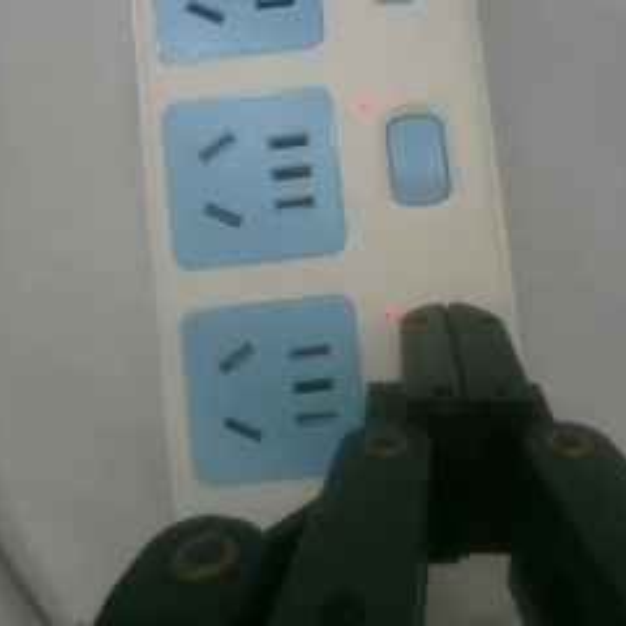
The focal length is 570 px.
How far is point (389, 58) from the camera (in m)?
0.112
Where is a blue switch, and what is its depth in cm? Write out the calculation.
Location: (418, 165)
Opposite edges: (412, 115), (423, 203)
Apparent span = √((423 − 412)² + (203 − 115)²) = 89 px
Real span ≈ 1.8 cm
Distance from the camera = focal length × real span ÷ apparent span = 570 × 1.8 ÷ 89 = 11.5 cm
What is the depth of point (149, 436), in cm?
13.8
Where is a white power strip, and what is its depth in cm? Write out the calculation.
Location: (324, 196)
Opposite edges: (157, 267), (502, 237)
Apparent span = √((502 − 157)² + (267 − 237)²) = 346 px
Real span ≈ 6.8 cm
Distance from the camera = focal length × real span ÷ apparent span = 570 × 6.8 ÷ 346 = 11.2 cm
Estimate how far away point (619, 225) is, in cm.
13.7
